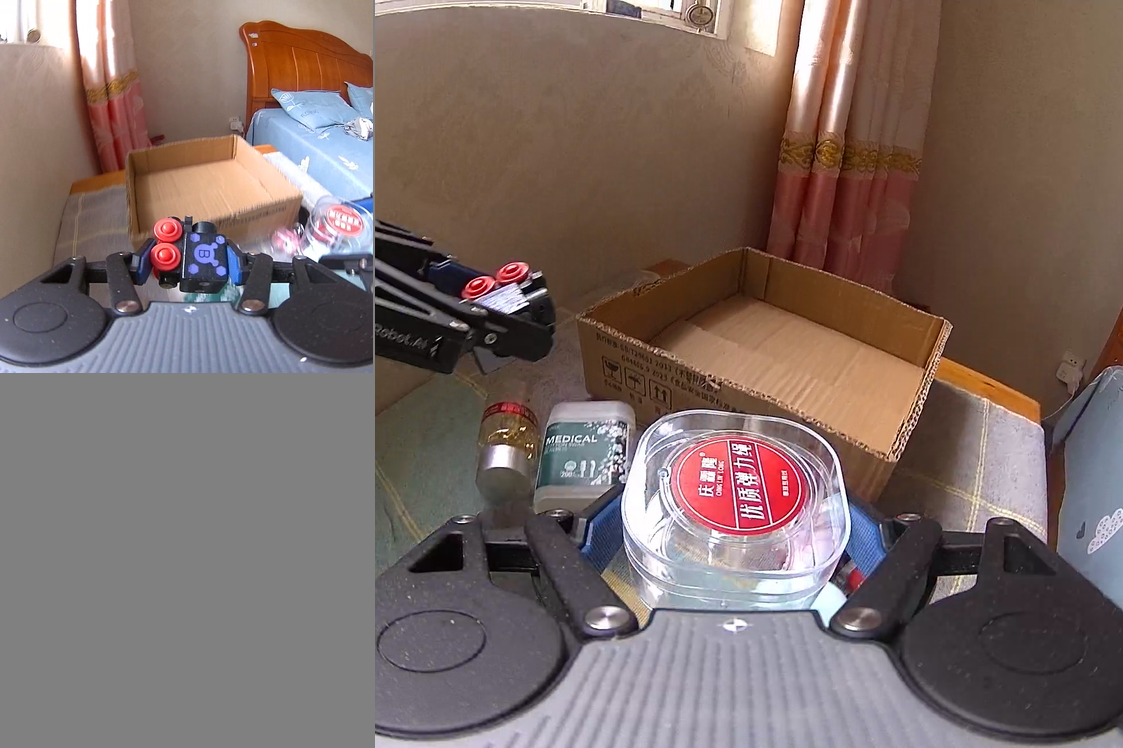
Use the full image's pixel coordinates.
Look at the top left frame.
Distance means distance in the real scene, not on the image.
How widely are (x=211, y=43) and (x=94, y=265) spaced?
141.9cm

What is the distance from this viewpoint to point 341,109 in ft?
3.644

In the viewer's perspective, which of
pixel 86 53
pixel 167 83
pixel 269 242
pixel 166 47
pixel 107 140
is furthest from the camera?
pixel 167 83

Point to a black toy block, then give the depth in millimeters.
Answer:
[203, 262], 118 millimeters

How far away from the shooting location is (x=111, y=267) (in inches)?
3.42

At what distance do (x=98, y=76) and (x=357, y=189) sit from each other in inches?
37.76

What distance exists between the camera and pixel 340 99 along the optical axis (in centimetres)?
119.4

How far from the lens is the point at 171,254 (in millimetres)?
120

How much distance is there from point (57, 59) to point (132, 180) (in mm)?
397

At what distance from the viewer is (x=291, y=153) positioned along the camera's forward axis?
97.9 cm

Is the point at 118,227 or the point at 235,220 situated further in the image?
the point at 118,227

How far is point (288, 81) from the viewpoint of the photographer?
1204 mm

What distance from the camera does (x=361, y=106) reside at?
3.955 ft

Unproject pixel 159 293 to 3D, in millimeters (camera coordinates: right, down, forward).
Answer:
(-36, 141, 256)

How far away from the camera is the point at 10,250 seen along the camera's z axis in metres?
0.191

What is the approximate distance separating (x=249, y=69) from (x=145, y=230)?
1260 millimetres

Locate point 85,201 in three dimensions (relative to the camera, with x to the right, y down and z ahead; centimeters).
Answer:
(-21.6, 3.0, 42.0)

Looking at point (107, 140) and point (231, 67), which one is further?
point (231, 67)
